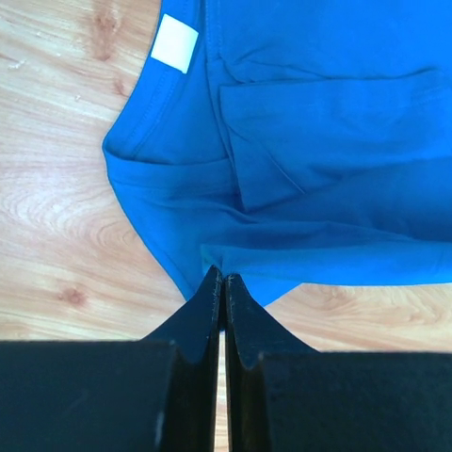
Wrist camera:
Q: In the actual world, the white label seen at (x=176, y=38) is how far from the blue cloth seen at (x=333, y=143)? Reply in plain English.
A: Taking depth into account, the white label seen at (x=176, y=38) and the blue cloth seen at (x=333, y=143) are 12.4 centimetres apart.
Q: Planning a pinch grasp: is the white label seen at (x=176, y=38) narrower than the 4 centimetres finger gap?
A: Yes.
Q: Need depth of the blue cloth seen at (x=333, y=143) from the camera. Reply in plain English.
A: Looking through the camera, the blue cloth seen at (x=333, y=143) is about 25.5 centimetres away.
